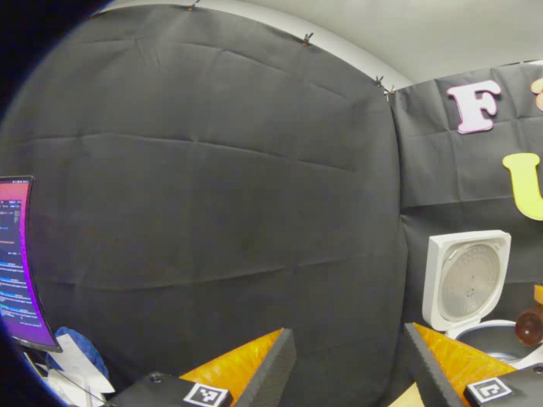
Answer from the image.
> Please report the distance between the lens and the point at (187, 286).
Relative to the camera, the point at (187, 286) sits at a depth of 626 millimeters.
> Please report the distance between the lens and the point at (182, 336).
Relative to the camera, the point at (182, 336) sits at a depth of 583 millimeters.
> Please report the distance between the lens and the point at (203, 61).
Relative to the camera, the point at (203, 61) sits at a depth of 716 millimeters.
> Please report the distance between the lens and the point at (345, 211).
Relative to the camera, the point at (345, 211) sits at a depth of 980 millimeters.
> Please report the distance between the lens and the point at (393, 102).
Relative to the camera, the point at (393, 102) sits at a depth of 1310 millimeters.
